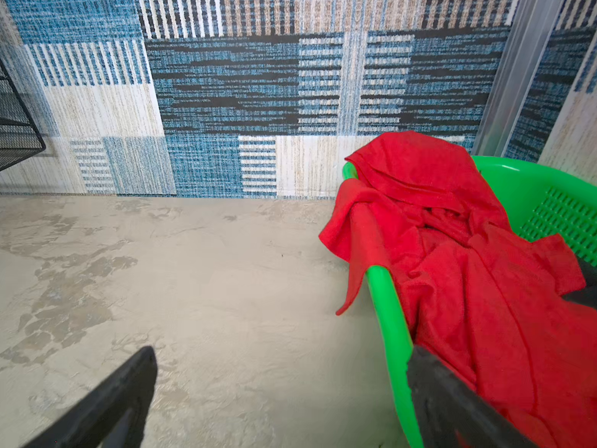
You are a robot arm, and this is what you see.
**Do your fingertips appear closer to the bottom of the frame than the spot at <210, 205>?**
yes

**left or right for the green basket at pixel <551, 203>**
right

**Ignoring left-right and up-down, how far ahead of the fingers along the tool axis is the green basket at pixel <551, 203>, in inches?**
8.6

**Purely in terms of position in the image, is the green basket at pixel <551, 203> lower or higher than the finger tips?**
higher

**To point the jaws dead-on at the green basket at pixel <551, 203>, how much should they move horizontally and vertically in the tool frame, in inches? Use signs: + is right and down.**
[12.8, 1.4]

